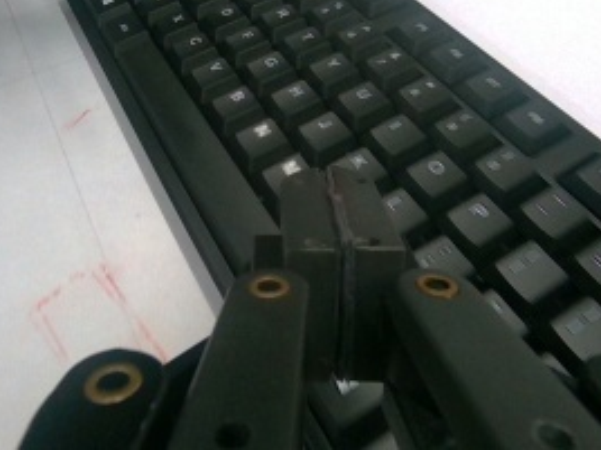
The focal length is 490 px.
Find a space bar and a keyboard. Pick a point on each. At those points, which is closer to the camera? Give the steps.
Space bar: pixel (236, 216), depth: about 14.7 cm
Keyboard: pixel (285, 70), depth: about 17.9 cm
Comparison: 14.7 < 17.9
Answer: space bar
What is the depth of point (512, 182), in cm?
14.3
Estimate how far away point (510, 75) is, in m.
0.171
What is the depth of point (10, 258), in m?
0.163
